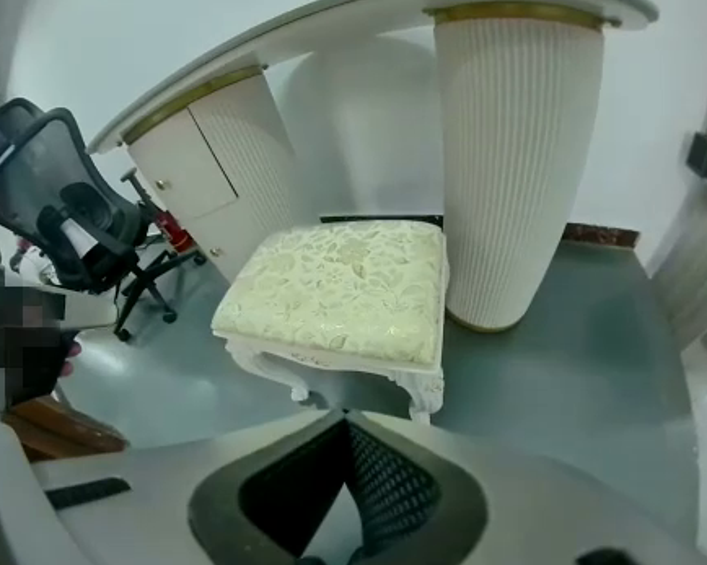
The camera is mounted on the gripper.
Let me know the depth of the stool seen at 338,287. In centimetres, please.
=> 34.4 centimetres
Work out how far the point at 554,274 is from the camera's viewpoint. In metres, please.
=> 0.751 metres
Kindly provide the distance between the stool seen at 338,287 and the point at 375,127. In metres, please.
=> 0.631 metres
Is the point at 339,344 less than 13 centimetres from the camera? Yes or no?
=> no
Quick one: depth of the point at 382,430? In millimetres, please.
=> 83 millimetres
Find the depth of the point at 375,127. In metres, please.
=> 0.716 metres
